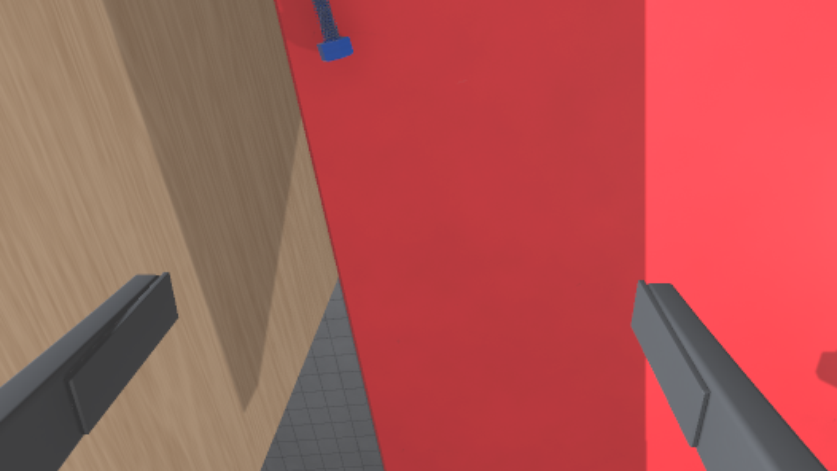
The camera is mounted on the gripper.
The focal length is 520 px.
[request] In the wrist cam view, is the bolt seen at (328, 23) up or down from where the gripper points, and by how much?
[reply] Offset is 1.7 inches up.
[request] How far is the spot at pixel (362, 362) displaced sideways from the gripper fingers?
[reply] 1.5 inches left to line up with the spot at pixel (362, 362).
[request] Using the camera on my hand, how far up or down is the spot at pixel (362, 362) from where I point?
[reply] Looks like 5.4 inches down.
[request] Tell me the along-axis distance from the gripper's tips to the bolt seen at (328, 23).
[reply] Around 4.9 inches forward.
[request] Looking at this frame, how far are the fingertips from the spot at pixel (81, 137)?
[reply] About 9.1 inches.
